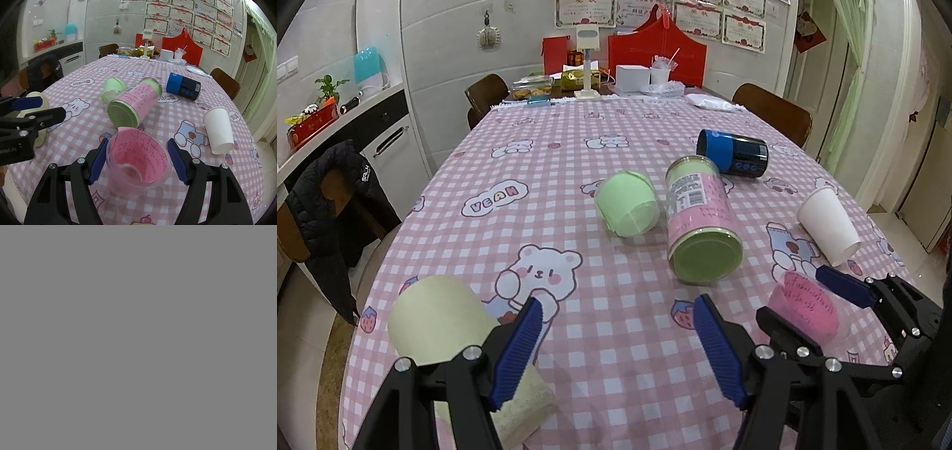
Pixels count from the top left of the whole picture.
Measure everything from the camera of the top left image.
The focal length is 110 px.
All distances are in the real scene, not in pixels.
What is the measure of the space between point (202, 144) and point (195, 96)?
0.16 m

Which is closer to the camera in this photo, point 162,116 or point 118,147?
point 118,147

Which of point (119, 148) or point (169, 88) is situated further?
point (169, 88)

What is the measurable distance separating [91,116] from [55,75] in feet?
3.08

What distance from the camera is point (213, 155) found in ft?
0.57

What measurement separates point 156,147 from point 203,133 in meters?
0.17

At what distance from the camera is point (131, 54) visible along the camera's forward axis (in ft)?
2.60

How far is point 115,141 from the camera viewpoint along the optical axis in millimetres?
111

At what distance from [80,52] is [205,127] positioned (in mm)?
1634

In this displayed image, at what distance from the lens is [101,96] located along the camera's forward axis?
0.25 meters

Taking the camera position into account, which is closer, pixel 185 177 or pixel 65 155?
pixel 185 177

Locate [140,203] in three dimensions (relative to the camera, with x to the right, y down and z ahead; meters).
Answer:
(0.003, 0.128, 0.109)

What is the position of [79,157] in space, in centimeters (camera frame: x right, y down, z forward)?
(-10.1, 7.7, 15.2)

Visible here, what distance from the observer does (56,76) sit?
76.6cm

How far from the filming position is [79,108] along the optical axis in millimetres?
246

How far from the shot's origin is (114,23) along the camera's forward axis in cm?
94.4

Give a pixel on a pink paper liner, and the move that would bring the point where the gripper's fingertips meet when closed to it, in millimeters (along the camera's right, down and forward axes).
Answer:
(138, 158), offset (-1, 26, 5)

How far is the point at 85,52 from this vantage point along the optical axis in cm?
124.9
